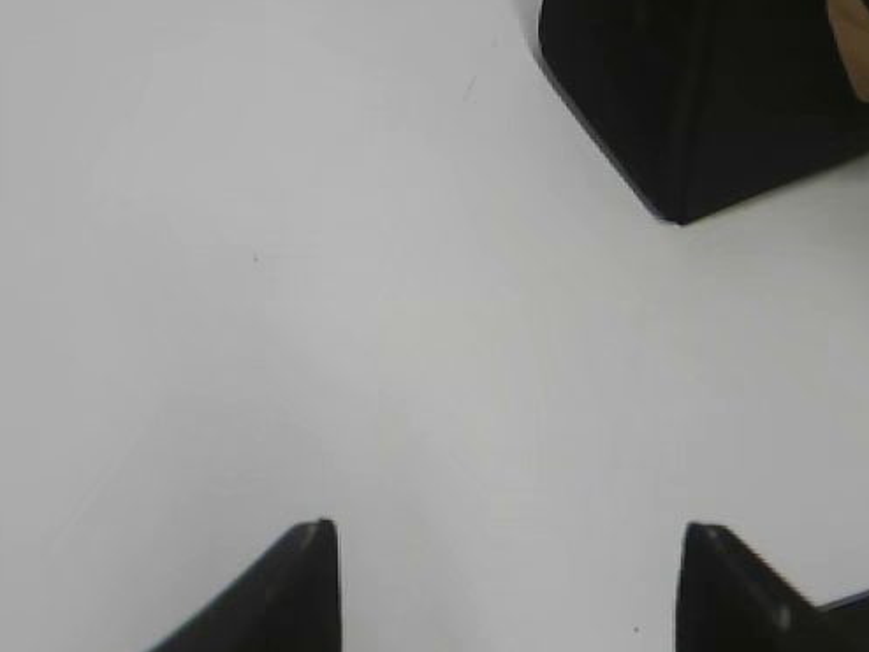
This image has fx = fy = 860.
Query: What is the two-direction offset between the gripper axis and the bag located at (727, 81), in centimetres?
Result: right by 9.6, up by 5.2
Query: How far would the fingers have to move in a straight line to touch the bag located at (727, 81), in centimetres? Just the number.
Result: 31.0
